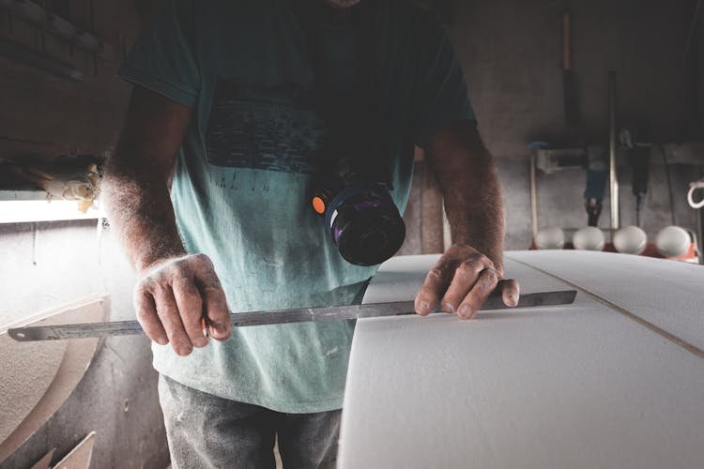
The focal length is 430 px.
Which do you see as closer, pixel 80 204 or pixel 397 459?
pixel 397 459

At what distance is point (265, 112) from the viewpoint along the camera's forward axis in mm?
1005

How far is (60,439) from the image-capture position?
1.52 meters

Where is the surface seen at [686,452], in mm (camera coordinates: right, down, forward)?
(250, 163, 322)

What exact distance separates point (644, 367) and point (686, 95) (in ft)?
12.4

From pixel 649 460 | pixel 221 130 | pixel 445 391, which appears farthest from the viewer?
pixel 221 130

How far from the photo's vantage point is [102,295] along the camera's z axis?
5.56ft

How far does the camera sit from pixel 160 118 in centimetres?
94

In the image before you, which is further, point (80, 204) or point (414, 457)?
point (80, 204)

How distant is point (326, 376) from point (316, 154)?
1.81 ft

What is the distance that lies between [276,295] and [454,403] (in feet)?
2.26

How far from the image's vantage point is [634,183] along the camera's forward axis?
10.2ft

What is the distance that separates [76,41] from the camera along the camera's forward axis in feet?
4.83

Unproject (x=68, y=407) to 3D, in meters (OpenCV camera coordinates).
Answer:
(-1.02, 0.62, 1.55)

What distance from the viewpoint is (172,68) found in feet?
3.12

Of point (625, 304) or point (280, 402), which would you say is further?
point (280, 402)

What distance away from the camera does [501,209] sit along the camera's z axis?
1.08 metres

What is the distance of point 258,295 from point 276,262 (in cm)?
9

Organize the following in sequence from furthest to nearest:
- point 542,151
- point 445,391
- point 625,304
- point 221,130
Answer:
point 542,151, point 221,130, point 625,304, point 445,391

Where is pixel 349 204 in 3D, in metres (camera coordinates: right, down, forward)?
(0.00, -0.05, 0.72)

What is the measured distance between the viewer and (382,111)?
1.10 meters

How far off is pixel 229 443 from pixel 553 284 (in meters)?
0.84

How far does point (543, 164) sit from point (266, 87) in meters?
2.66
